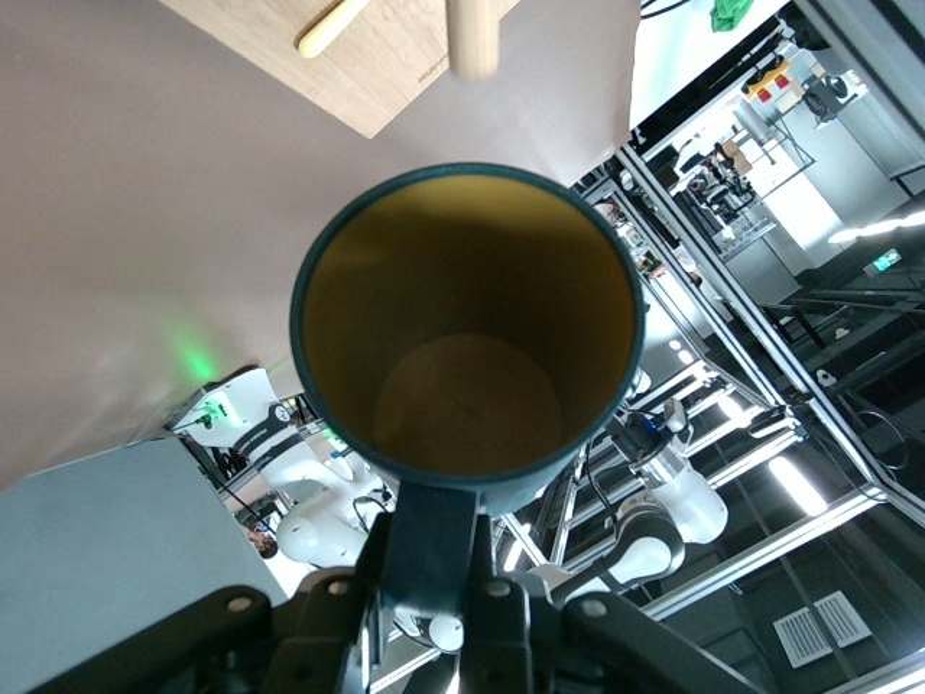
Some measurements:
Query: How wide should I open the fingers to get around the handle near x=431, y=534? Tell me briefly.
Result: 0.019 m or so.
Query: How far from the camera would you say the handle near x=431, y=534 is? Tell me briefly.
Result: Maybe 0.122 m.
